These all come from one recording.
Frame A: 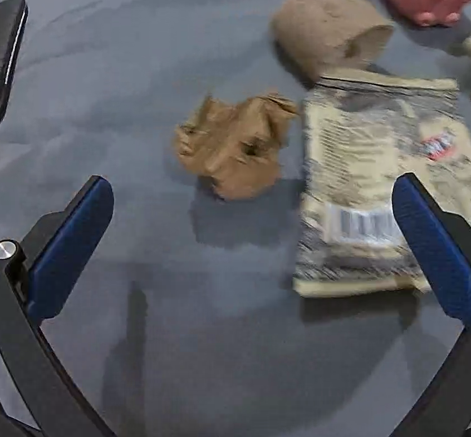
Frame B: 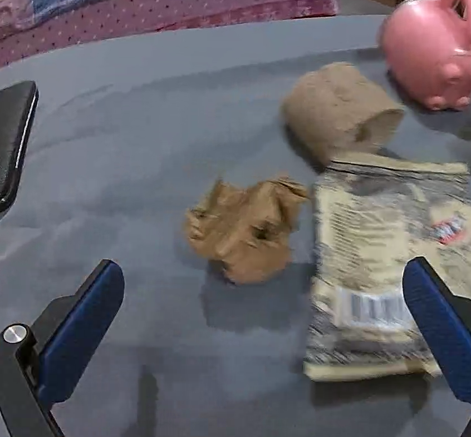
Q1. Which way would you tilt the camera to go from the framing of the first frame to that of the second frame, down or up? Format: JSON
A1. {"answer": "up"}

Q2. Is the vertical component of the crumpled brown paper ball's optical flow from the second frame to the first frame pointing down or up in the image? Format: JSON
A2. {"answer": "up"}

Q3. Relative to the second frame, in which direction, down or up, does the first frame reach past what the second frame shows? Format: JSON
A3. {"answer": "down"}

